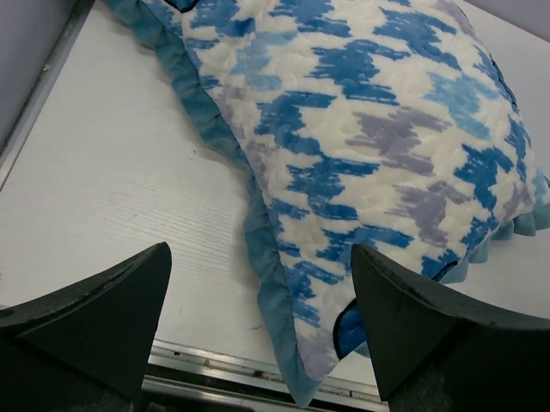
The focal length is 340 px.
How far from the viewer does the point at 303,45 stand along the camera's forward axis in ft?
1.030

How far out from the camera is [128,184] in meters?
0.409

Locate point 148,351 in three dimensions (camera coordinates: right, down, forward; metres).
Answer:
(-0.045, 0.052, 0.124)

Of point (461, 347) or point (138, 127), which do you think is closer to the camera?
point (461, 347)

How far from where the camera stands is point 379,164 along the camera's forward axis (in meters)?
0.302

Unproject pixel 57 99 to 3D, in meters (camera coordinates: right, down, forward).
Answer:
(-0.261, -0.132, 0.410)

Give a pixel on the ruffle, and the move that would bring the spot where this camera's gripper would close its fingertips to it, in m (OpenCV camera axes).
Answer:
[266,283], offset (-0.001, 0.062, 0.208)

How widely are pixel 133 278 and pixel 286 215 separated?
0.797 ft

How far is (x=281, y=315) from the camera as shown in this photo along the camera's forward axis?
336 mm

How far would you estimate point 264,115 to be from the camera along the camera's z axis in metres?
0.343

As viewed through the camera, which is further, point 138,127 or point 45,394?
point 138,127

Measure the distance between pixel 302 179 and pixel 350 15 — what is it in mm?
157

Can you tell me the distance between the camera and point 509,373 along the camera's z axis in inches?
2.14

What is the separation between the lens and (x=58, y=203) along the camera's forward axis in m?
0.386

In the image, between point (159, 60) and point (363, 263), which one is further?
point (159, 60)

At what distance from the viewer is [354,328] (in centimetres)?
29.3

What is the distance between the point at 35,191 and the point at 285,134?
0.291 meters

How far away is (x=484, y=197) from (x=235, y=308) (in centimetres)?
29.4
